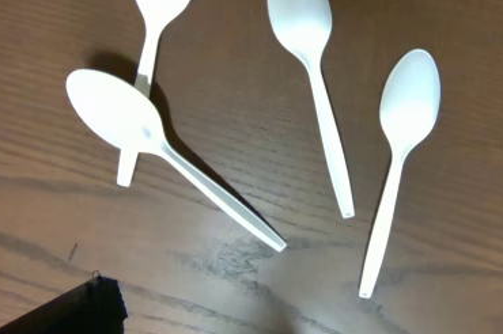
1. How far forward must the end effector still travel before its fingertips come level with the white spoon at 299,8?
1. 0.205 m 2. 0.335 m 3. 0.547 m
1
